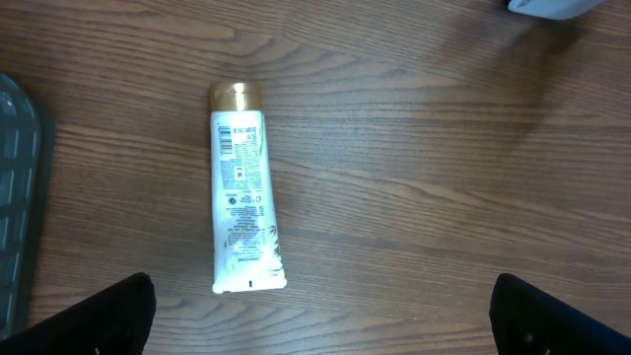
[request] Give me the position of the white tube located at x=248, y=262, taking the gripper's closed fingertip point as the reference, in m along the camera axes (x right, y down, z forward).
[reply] (-0.068, 0.052, 0.229)
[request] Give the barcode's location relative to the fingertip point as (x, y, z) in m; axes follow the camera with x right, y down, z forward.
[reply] (-0.083, -0.078, 0.195)
